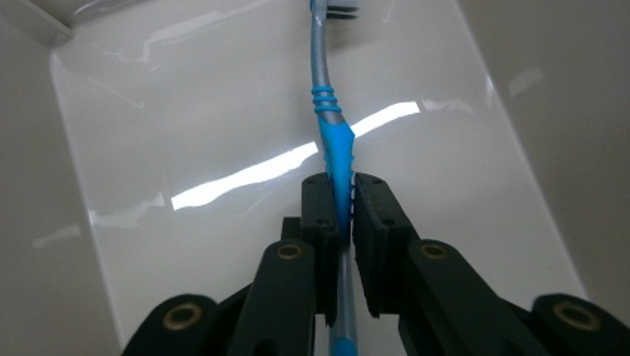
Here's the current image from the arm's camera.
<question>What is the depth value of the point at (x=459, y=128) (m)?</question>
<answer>It's roughly 0.129 metres from the lens.</answer>
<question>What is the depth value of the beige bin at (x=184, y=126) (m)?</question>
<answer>It's roughly 0.133 metres from the lens.</answer>
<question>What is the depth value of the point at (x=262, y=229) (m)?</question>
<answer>It's roughly 0.127 metres from the lens.</answer>
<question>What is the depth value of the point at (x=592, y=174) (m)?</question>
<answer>It's roughly 0.101 metres from the lens.</answer>
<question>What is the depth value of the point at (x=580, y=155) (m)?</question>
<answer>It's roughly 0.103 metres from the lens.</answer>
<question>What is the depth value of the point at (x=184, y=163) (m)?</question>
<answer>It's roughly 0.131 metres from the lens.</answer>
